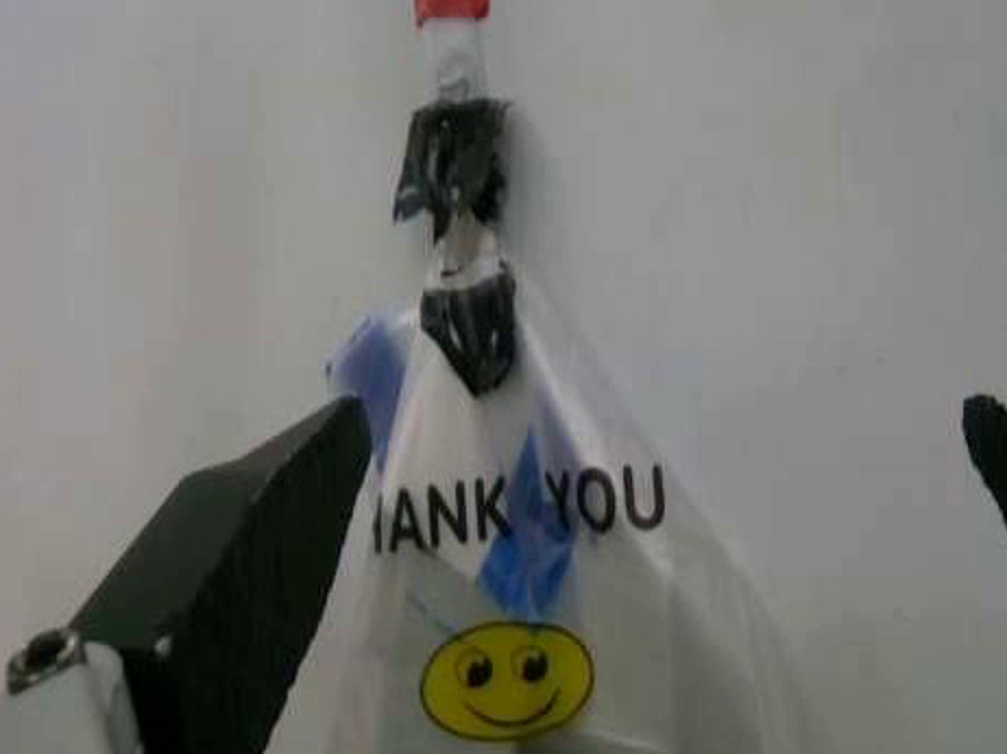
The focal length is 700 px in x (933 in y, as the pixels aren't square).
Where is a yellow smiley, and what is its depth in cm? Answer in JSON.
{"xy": [502, 683], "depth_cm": 44.3}
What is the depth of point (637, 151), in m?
0.42
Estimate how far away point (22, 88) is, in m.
0.67
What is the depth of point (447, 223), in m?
0.45
